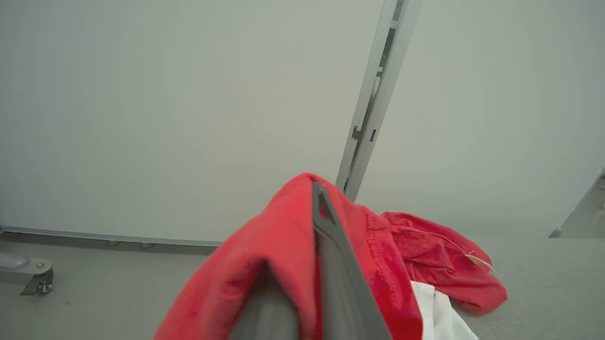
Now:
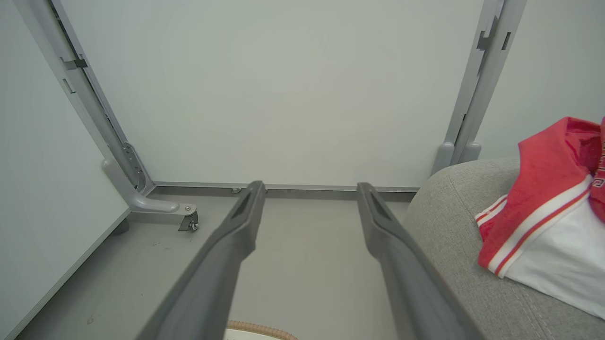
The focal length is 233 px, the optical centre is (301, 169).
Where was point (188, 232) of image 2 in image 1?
[36, 295]
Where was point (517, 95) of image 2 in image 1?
[382, 176]
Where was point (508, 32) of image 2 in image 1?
[374, 129]
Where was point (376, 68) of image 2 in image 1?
[272, 141]
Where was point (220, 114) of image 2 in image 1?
[103, 159]
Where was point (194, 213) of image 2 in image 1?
[49, 271]
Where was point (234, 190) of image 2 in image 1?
[111, 242]
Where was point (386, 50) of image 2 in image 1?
[281, 127]
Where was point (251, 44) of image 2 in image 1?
[149, 97]
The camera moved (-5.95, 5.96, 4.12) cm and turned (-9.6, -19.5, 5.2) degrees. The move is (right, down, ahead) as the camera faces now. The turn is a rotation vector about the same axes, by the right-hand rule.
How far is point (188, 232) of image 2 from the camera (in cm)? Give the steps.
Match in image 1: (36, 295)
Lens distortion: too large to triangulate
Estimated depth ≈ 73.6 cm
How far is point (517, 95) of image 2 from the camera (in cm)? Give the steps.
Match in image 1: (382, 176)
Lens distortion: too large to triangulate
Estimated depth ≈ 53.4 cm
